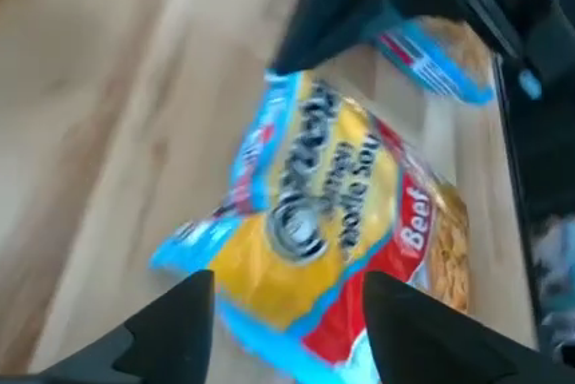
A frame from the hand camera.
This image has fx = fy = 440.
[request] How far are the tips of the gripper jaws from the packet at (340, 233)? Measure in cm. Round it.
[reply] 4
